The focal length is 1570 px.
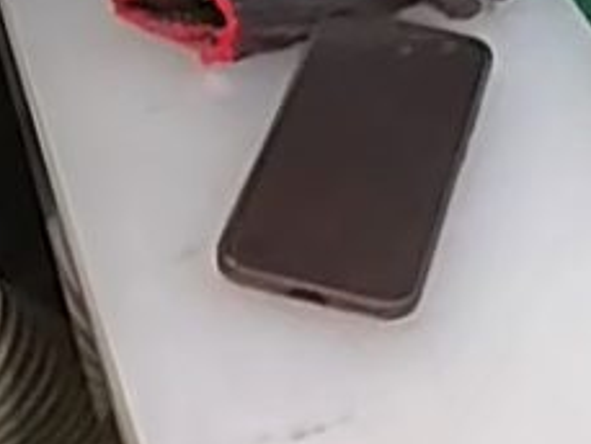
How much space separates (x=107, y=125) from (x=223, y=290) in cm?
10.8

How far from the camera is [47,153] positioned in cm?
64.0

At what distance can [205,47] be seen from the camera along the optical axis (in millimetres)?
659

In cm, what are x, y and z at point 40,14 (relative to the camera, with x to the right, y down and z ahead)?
(-11.0, -9.0, 68.7)

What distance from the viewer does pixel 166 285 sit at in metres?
0.575

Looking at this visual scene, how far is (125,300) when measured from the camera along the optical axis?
0.574 metres

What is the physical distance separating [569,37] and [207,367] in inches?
9.43

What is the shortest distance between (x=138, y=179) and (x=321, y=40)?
115 millimetres

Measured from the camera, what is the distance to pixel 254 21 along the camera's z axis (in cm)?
66.7

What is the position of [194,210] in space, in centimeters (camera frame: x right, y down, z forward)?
(-3.8, -0.4, 59.6)

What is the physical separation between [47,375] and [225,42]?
38.7cm

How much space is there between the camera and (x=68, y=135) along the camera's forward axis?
2.115ft

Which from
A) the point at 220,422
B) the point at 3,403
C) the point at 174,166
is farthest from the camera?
the point at 3,403

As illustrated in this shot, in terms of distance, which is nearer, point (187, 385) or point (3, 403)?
point (187, 385)

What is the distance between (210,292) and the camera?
57.2cm

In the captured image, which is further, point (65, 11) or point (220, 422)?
point (65, 11)

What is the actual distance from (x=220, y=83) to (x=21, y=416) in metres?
0.412

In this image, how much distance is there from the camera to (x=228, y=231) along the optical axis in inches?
22.93

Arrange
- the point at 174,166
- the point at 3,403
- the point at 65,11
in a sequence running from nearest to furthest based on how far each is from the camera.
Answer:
1. the point at 174,166
2. the point at 65,11
3. the point at 3,403

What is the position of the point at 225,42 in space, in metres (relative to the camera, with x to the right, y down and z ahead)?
(-0.029, -0.075, 0.657)

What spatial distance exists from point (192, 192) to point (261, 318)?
66 millimetres

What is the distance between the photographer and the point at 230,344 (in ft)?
1.820

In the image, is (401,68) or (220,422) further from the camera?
(401,68)
